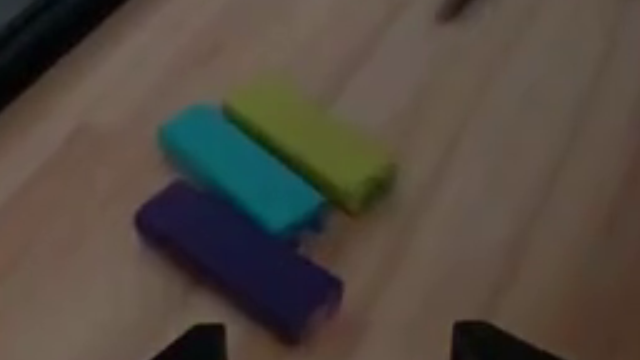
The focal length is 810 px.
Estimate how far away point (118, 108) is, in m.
0.350
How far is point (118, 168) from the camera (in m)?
0.323
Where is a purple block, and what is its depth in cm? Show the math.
Pixel: (198, 231)
Opposite edges: (217, 288), (258, 228)
Size in the image = √((258 - 217)² + (288 - 228)²) = 73 px
True size ≈ 2.5 cm
Distance = focal length · true size / size in the image = 810 · 2.5 / 73 = 27.7 cm
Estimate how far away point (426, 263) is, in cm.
27.8
